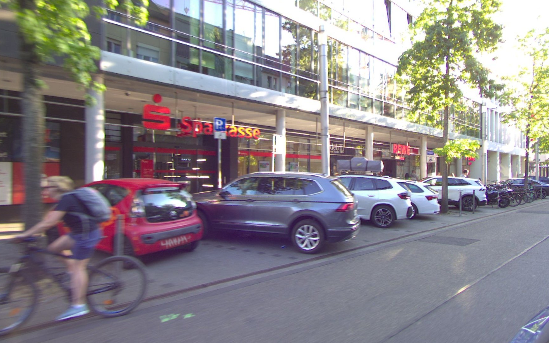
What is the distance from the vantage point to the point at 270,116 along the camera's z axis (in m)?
13.9

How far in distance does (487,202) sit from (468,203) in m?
0.77

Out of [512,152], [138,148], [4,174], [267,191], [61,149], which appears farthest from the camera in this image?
[512,152]

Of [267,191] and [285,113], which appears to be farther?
[285,113]

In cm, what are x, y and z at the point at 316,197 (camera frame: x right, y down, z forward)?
(89, 52, 661)

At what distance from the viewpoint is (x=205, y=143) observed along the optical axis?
54.2ft

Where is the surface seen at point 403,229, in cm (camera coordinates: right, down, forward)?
(393, 169, 948)

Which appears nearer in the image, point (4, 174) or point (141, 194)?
point (141, 194)

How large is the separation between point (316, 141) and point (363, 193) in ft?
32.7

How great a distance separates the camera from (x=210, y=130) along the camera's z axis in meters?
10.7

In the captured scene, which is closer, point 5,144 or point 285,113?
point 5,144

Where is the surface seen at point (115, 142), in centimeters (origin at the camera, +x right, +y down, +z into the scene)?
(-636, -110, 1265)

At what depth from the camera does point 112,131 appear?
561 inches

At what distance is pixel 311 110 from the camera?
1334cm

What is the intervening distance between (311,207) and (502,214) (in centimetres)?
1087

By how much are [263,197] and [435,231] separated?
551cm

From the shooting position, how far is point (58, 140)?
34.2 feet

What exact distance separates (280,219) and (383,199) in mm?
4522

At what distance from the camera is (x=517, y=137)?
33.8 metres

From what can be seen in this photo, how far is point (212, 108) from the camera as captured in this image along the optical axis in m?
12.2

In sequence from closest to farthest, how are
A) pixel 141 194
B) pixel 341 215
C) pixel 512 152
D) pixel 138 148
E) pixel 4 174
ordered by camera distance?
pixel 141 194 → pixel 341 215 → pixel 4 174 → pixel 138 148 → pixel 512 152

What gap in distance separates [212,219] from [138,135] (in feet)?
36.9

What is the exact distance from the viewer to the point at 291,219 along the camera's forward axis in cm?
669
